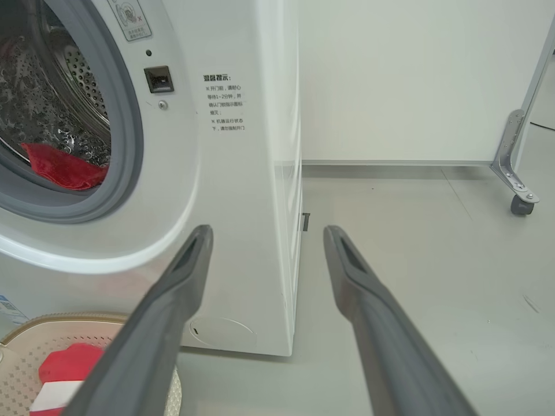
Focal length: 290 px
From the lens, the point at (203, 85) is about 20.9 cm away.
The distance from the camera to the point at (140, 128) is 25.4 cm.
Comparing the point at (337, 73) with the point at (552, 143), the object at greater depth is the point at (552, 143).
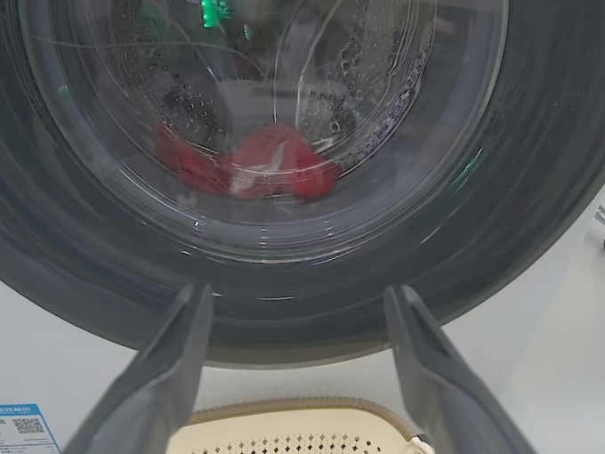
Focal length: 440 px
From the lens, the point at (254, 425) is about 40.5 cm away.
The distance from the camera to the washing machine door near (538, 181) is 28.6 cm.
Comparing the point at (452, 317) with the clothes near (258, 172), the object at greater depth is the clothes near (258, 172).
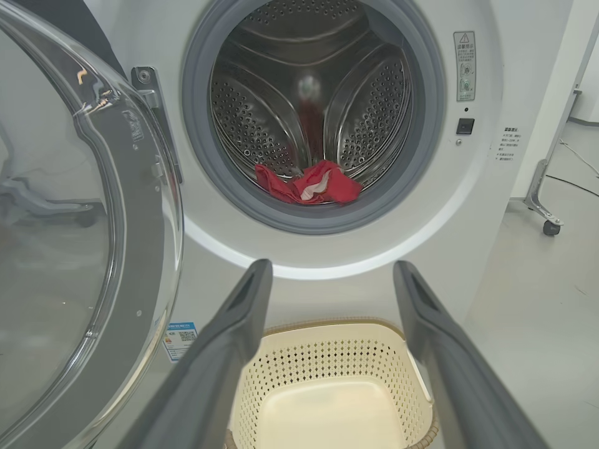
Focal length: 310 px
From the lens, the cream basket near (325, 356) is about 51.6 cm away.
The distance from the camera to the white washing machine near (500, 80) is 32.1 cm.
Comparing the point at (29, 398) with the point at (133, 64), the object at greater depth is the point at (133, 64).
